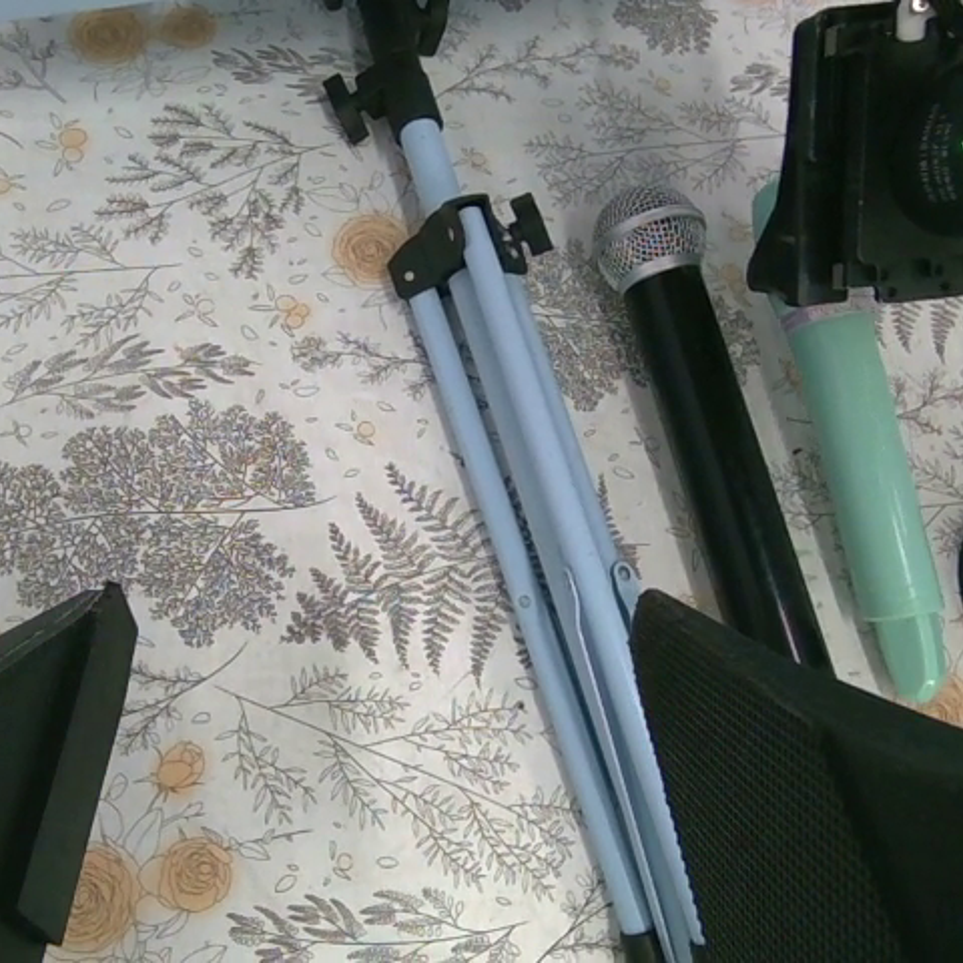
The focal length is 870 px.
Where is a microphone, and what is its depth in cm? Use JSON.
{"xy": [831, 330], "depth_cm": 37.7}
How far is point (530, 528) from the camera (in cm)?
35.7
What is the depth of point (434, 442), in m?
0.387
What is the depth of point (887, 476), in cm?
36.5
